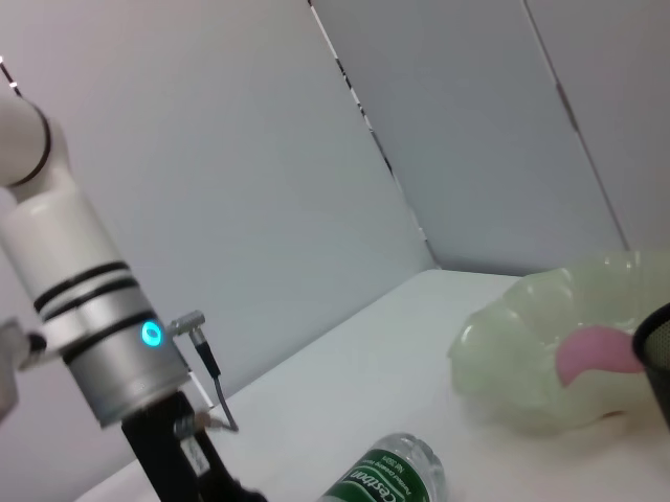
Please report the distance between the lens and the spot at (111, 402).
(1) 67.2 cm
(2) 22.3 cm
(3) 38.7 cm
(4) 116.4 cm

3

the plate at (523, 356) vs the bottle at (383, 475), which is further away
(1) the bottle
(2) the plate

2

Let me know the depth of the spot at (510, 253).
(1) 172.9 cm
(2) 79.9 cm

2

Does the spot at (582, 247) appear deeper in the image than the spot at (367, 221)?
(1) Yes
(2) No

2

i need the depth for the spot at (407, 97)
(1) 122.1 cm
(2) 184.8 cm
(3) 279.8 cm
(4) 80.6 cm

4

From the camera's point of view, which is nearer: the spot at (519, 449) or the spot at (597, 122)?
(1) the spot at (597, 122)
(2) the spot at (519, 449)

2

